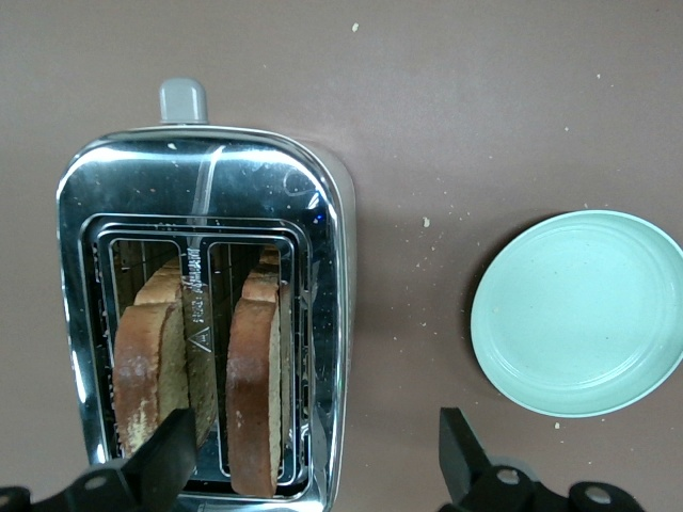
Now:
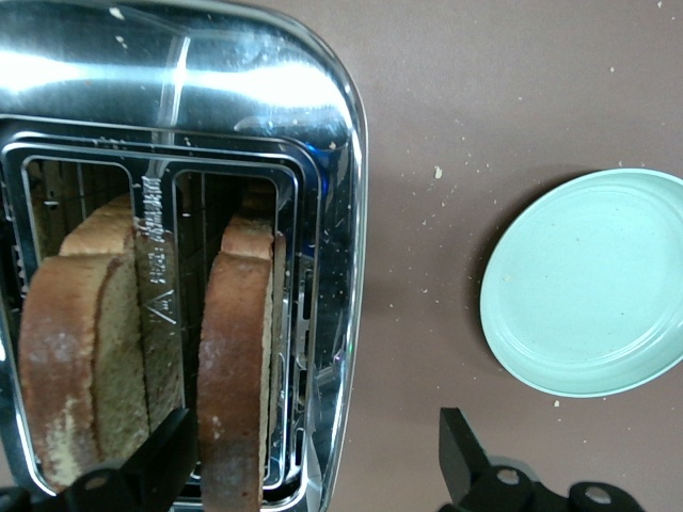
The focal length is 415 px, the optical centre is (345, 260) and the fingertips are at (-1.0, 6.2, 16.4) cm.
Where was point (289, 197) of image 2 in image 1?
[288, 258]
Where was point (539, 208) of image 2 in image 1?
[517, 247]
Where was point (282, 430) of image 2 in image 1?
[292, 435]
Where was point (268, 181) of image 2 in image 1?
[273, 246]
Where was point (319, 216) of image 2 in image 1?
[309, 269]
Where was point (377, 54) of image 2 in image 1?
[367, 131]
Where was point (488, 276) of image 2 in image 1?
[477, 308]
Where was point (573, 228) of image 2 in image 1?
[550, 263]
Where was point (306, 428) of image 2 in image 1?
[310, 432]
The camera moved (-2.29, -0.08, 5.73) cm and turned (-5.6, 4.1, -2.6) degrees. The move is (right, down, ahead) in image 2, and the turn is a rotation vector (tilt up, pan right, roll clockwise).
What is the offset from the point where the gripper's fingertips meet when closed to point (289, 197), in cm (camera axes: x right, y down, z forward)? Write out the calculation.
Match in image 1: (288, 258)
Lens distortion: small
Corrected for the turn = (288, 258) rotated by (5.6, -4.1, 2.6) degrees = (258, 214)
Shift in x = 258 − 289 = -31 px
Pixels from centre = 258 − 345 = -87 px
Depth = (focal length × move right − pixels from centre × move ahead) / shift = (415 × (-2.29) − (-87) × 5.73) / (-31) = (-950.35 − (-498.51)) / (-31) = -451.84 / (-31) = 14.6 cm
Right of the camera = (x − centre x) × depth / focal length = (289 − 345) × 14.6 / 415 = -2.0 cm
Down from the camera = (y − centre y) × depth / focal length = (197 − 260) × 14.6 / 415 = -2.2 cm
Offset = (right, down, depth) − fingertips = (-2.0, -2.2, 14.6) − (-1.0, 6.2, 16.4) = (-1.0, -8.4, -1.8) cm
Would closing now pinch that exact spot? no
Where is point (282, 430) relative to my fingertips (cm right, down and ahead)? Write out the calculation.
Match in image 1: (292, 435)
Lens distortion: small
Corrected for the turn = (292, 435) rotated by (5.6, -4.1, 2.6) degrees = (257, 388)
Shift in y = 388 − 430 = -42 px
Pixels from centre = 388 − 260 = 128 px
Depth = (focal length × move down − pixels from centre × move ahead) / shift = (415 × (-0.08) − 128 × 5.73) / (-42) = (-33.2 − 733.44) / (-42) = -766.64 / (-42) = 18.3 cm
Right of the camera = (x − centre x) × depth / focal length = (282 − 345) × 18.3 / 415 = -2.8 cm
Down from the camera = (y − centre y) × depth / focal length = (430 − 260) × 18.3 / 415 = 7.5 cm
Offset = (right, down, depth) − fingertips = (-2.8, 7.5, 18.3) − (-1.0, 6.2, 16.4) = (-1.8, 1.3, 1.9) cm
Would closing now pinch that exact spot? no
